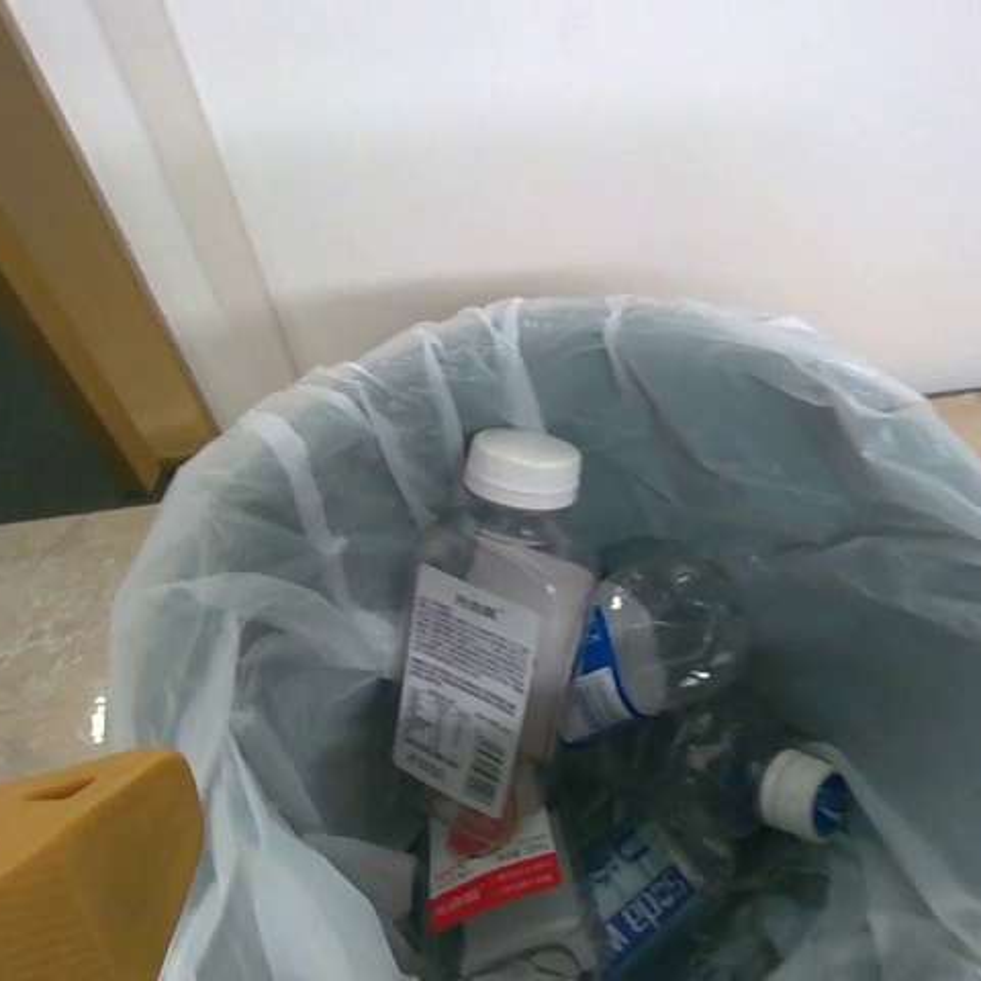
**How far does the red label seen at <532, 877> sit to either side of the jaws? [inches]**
left by 0.8

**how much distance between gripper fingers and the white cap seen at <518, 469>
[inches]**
7.2

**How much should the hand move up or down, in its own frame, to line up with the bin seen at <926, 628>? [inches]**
down by 3.0

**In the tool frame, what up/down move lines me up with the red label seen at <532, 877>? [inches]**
down by 7.7

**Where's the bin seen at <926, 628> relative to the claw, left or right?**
right

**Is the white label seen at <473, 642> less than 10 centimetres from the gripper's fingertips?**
no

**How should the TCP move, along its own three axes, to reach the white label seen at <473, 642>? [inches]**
left by 1.6, down by 4.3, forward by 6.6

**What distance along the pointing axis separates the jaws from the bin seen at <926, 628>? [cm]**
13.4

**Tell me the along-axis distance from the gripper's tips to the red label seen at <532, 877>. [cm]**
13.6

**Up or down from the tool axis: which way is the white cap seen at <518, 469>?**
down

